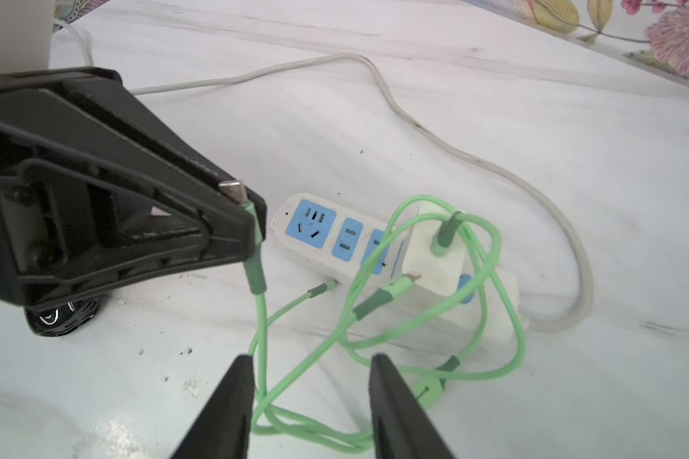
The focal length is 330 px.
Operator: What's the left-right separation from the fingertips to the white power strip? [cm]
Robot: Right 1.1 centimetres
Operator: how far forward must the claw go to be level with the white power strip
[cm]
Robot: About 15.8 centimetres
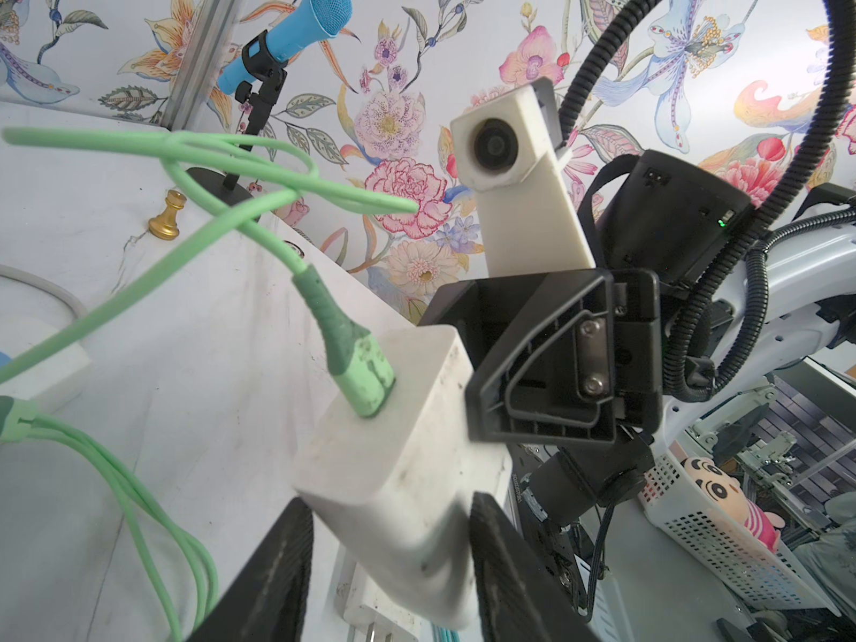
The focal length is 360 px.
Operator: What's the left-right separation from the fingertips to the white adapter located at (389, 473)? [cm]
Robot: Left 0.1 centimetres
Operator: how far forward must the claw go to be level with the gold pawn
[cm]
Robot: About 31.4 centimetres
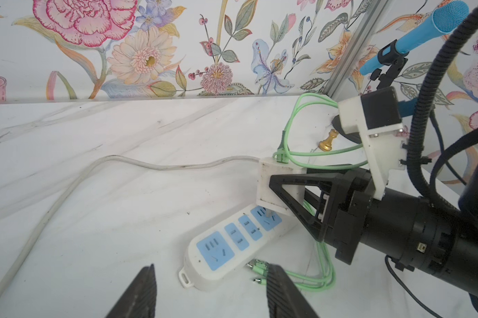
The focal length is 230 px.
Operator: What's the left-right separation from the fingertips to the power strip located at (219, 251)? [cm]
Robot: Right 0.7 centimetres
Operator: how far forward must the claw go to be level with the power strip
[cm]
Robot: About 12.0 centimetres
